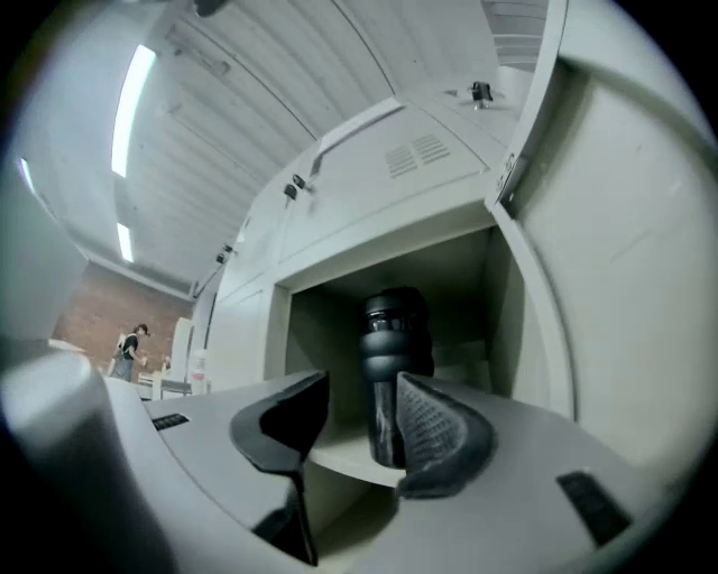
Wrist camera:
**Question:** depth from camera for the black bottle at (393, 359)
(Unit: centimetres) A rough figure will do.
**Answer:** 17 centimetres.

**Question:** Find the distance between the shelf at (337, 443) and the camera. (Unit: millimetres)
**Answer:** 181 millimetres.

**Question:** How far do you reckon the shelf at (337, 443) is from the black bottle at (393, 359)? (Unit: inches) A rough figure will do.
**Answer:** 6 inches.

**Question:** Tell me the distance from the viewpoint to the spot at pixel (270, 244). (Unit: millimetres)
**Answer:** 277 millimetres.

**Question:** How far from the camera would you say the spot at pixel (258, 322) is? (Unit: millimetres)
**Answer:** 211 millimetres.

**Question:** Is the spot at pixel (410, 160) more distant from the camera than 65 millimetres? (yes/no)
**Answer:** Yes.

